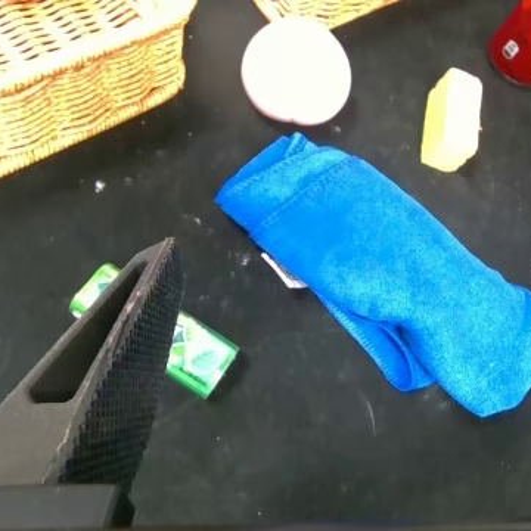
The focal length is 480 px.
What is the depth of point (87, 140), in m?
0.28
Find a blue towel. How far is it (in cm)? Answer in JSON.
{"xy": [452, 326], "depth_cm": 24.6}
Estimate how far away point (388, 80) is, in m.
0.36
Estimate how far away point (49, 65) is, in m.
0.21
